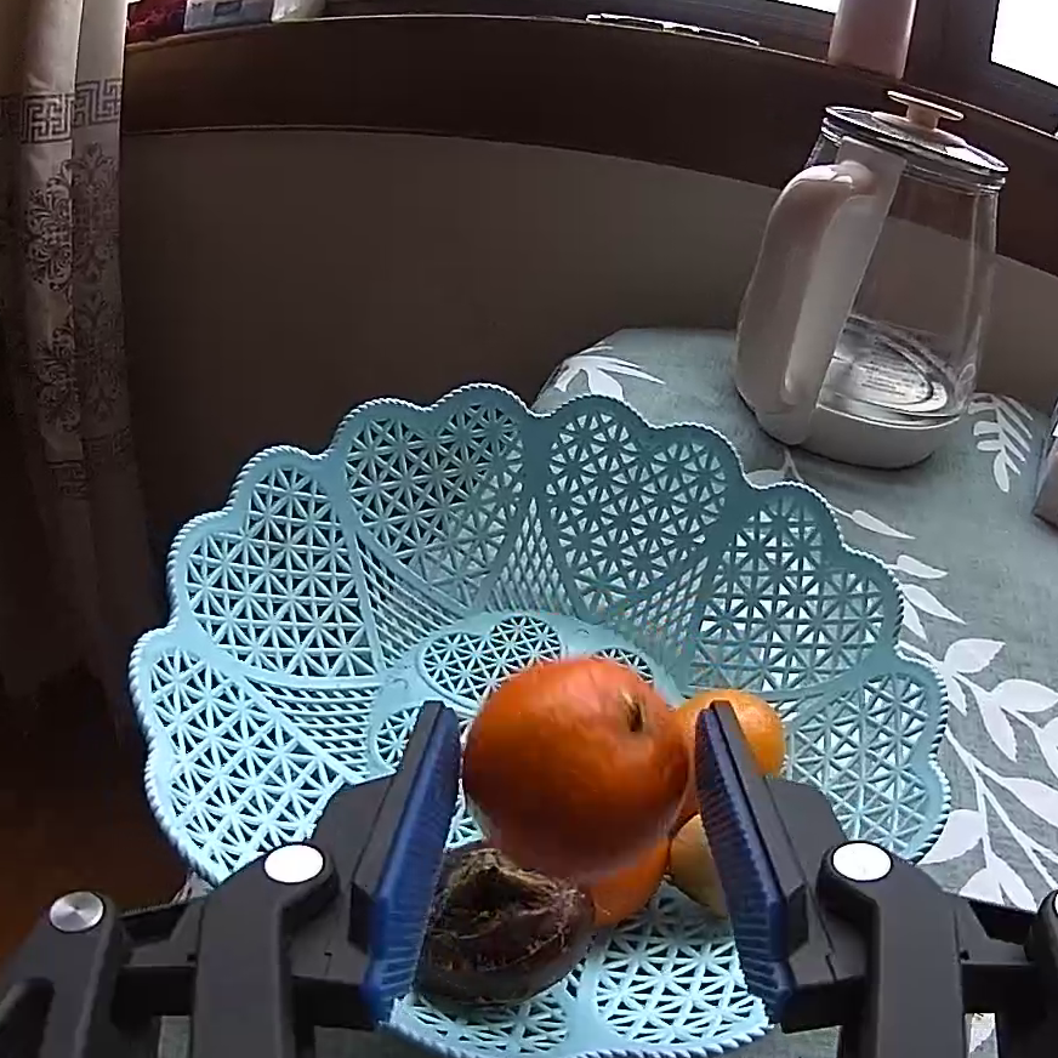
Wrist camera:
1. Before I pick it up, is the orange at (575, 757) wider than 7.8 cm? True or false?
false
